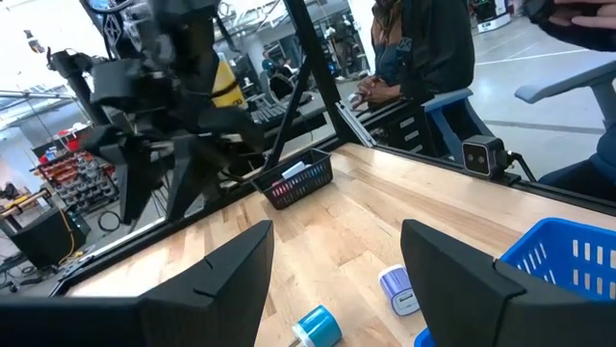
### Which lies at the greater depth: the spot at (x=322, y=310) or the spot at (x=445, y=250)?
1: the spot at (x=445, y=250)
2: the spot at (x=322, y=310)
2

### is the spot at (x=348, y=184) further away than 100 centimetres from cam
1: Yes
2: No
2

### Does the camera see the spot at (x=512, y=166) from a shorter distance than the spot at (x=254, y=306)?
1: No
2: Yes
1

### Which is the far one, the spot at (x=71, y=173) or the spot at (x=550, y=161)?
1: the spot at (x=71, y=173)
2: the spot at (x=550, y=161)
1

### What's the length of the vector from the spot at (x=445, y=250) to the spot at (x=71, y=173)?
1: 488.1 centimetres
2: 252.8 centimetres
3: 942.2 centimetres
1

